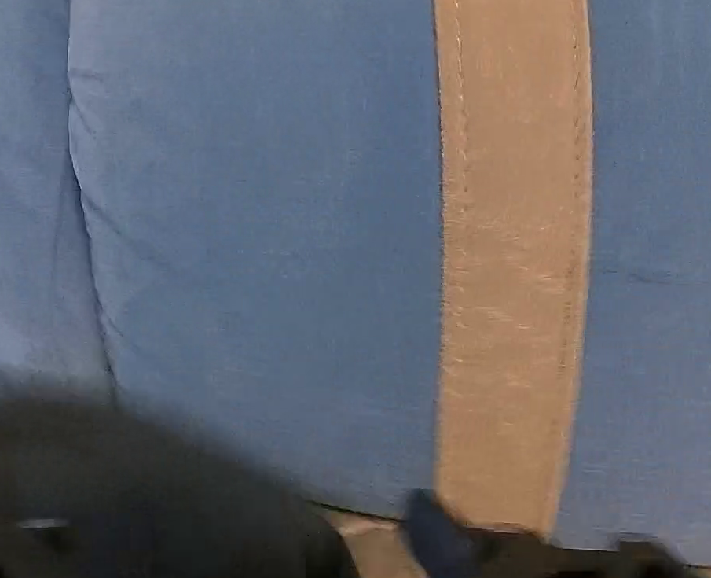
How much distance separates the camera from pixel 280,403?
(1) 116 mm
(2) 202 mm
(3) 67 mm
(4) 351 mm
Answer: (2)
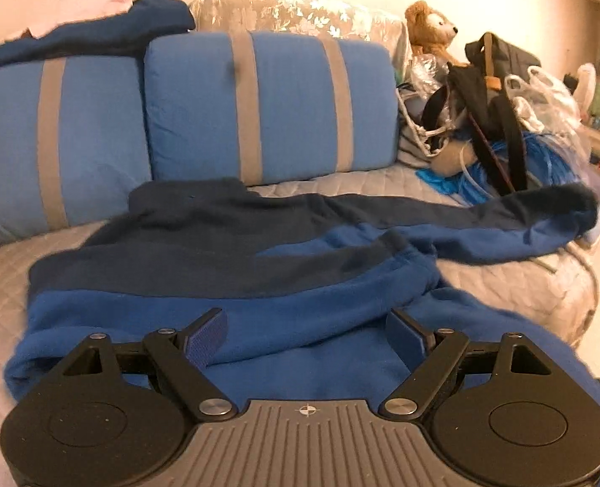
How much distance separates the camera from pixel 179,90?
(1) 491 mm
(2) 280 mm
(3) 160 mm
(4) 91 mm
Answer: (1)
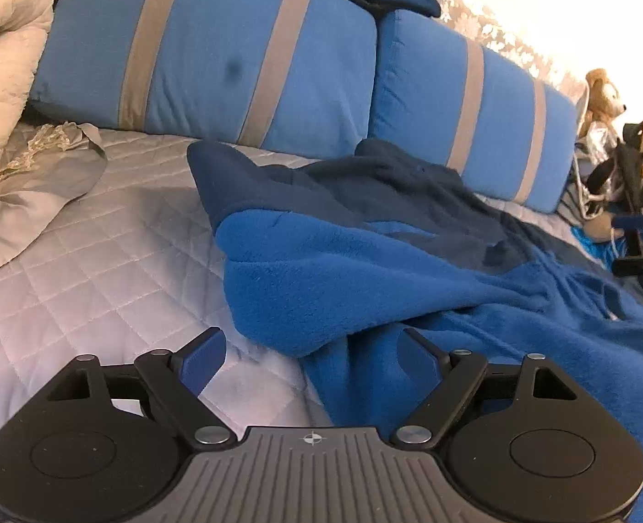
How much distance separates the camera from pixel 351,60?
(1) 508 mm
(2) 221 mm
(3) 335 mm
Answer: (1)
